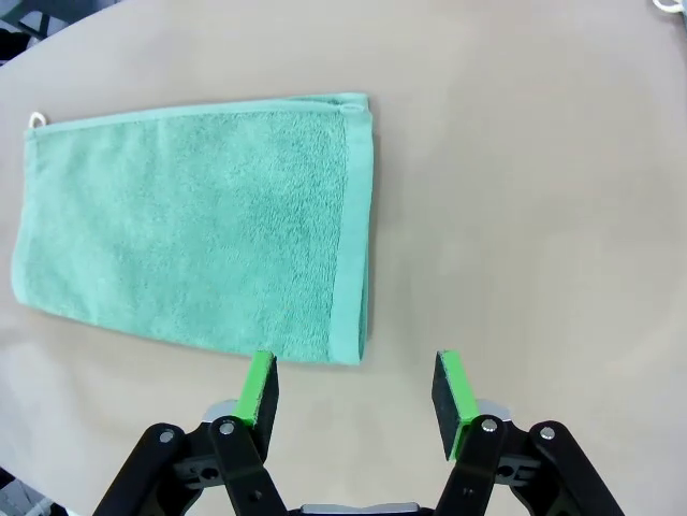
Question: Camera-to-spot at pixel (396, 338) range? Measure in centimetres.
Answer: 25.5 cm.

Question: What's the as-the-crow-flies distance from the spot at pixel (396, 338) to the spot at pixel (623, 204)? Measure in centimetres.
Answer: 18.3 cm.

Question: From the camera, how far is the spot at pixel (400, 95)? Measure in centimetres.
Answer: 23.0 cm.

